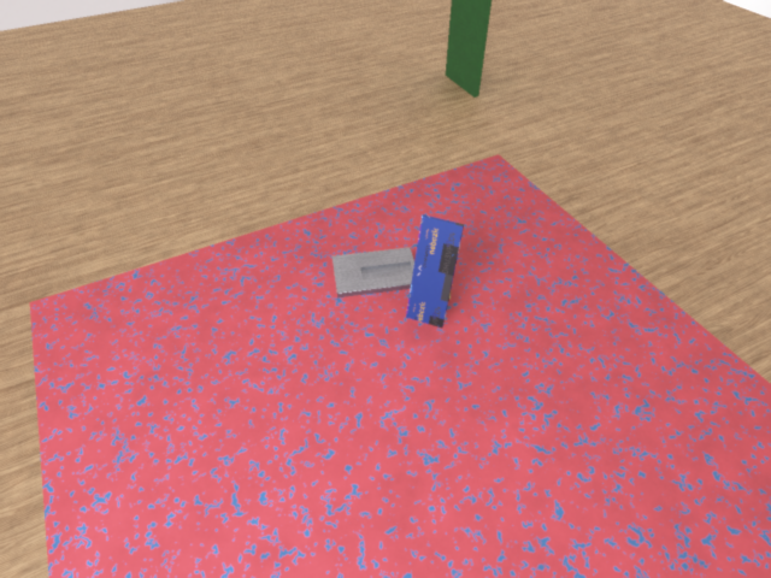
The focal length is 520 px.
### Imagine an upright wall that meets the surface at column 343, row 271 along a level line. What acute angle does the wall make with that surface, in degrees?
90°

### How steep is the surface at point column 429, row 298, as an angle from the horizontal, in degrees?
71°

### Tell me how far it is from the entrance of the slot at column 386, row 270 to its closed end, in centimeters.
0.8cm

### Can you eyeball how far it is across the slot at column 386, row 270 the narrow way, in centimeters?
3.5cm

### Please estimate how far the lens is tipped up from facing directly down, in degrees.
43°

